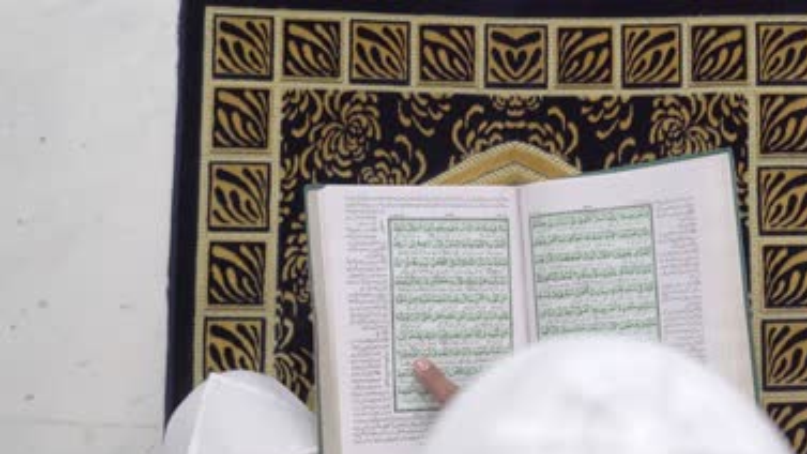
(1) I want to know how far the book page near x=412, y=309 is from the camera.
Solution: approx. 1.4m
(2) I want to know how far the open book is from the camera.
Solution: approx. 1.4m
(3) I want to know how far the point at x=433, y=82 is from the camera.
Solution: approx. 1.6m
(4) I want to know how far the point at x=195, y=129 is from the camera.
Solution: approx. 1.6m
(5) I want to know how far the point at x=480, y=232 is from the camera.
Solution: approx. 1.4m
